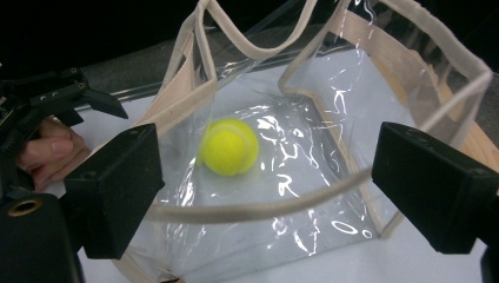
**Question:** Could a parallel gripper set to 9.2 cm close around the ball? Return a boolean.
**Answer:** true

